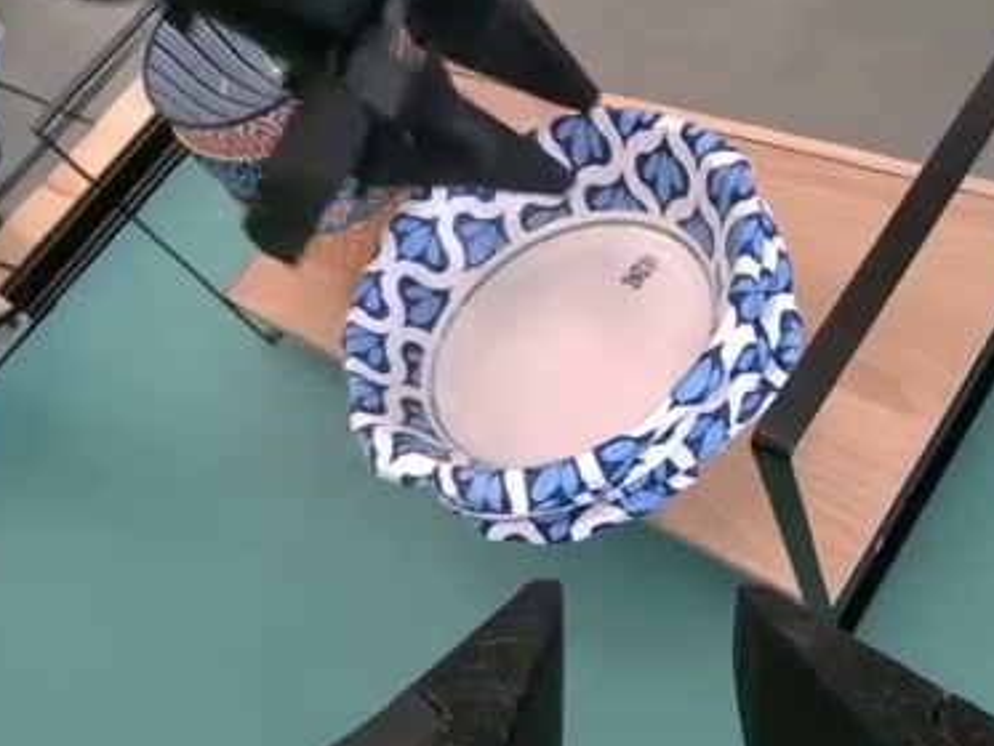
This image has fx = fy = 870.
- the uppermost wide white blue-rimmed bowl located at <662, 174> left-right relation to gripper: right
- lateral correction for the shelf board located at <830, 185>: right
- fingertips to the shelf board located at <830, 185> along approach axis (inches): 13.3
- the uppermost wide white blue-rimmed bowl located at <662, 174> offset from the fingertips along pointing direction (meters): 0.267
